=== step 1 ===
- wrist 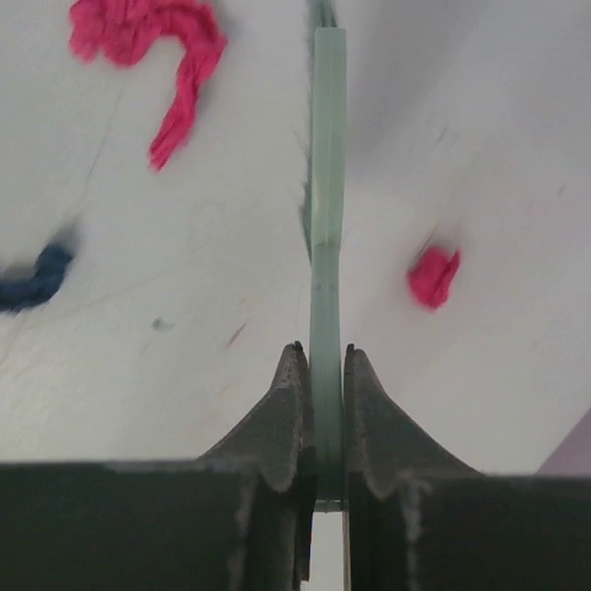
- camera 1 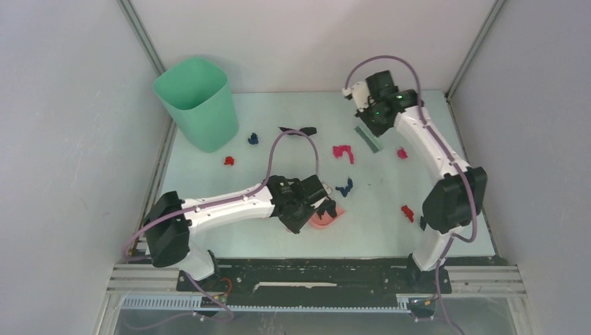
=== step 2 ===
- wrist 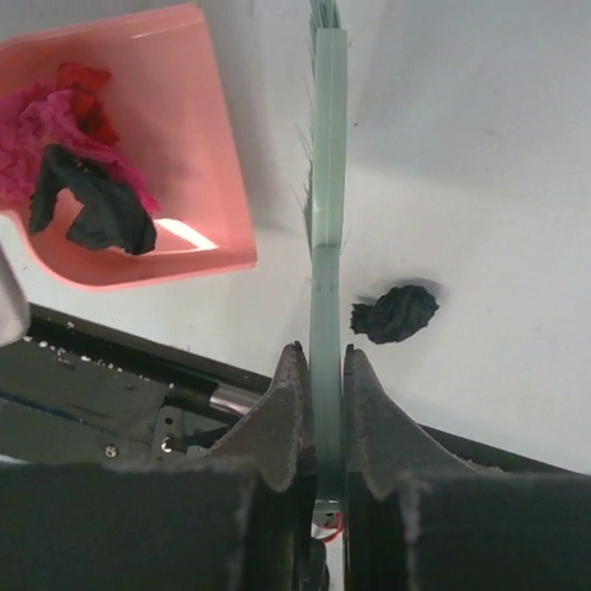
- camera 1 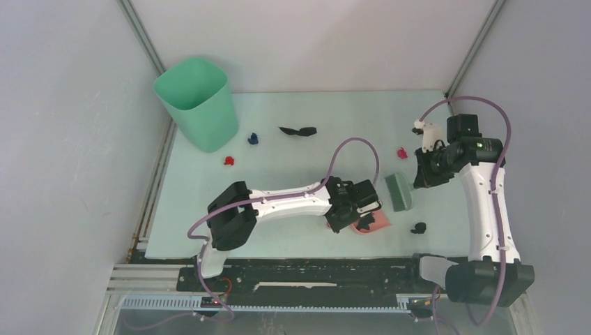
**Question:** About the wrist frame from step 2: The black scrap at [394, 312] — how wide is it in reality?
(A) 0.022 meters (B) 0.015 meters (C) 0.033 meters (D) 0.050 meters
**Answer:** C

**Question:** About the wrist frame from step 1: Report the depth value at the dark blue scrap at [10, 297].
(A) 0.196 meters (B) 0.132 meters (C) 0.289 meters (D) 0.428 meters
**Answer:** C

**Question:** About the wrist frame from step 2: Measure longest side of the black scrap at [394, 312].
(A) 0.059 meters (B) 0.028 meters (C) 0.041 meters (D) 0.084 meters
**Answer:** A

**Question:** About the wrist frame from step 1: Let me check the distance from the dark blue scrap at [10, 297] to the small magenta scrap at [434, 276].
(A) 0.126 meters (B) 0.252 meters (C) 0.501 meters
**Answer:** B

